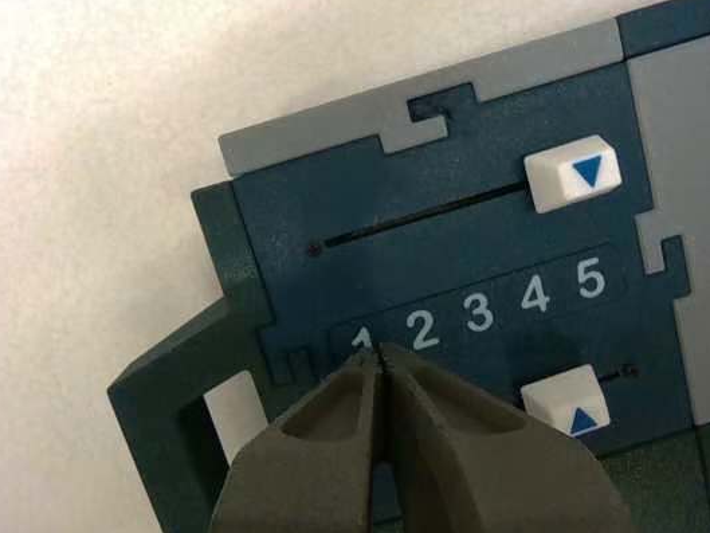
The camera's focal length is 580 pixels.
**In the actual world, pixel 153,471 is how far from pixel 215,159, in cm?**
12 cm

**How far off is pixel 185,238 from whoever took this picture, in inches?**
9 in

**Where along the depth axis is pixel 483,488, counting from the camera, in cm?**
7 cm

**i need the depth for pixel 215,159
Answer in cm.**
22 cm

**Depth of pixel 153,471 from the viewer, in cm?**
15 cm

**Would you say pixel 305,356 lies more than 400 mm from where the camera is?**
no

